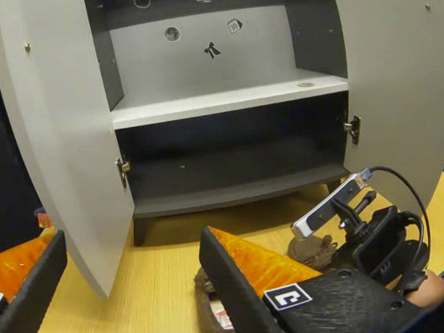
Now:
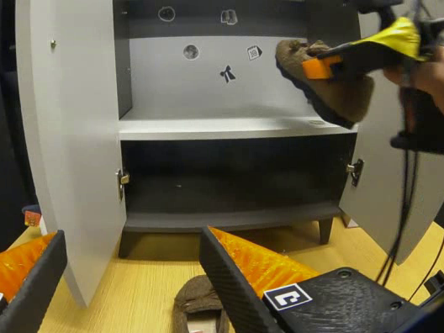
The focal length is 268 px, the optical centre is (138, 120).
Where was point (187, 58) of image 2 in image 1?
[170, 40]
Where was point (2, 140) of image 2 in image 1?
[5, 148]
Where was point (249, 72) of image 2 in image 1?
[232, 45]
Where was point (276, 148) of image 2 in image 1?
[272, 116]
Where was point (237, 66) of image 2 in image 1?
[220, 40]
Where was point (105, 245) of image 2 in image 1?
[116, 235]
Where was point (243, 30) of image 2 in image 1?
[220, 5]
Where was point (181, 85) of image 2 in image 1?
[168, 68]
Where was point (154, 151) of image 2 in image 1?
[151, 135]
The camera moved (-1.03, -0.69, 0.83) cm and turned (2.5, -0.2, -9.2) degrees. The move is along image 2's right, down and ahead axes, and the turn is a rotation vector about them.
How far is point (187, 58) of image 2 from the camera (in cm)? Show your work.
Same point in image 1: (170, 40)
Lens distortion: too large to triangulate
Depth: about 68.8 cm
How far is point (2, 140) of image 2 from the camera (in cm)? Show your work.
Same point in image 1: (5, 148)
Lens distortion: too large to triangulate
Depth: about 88.7 cm
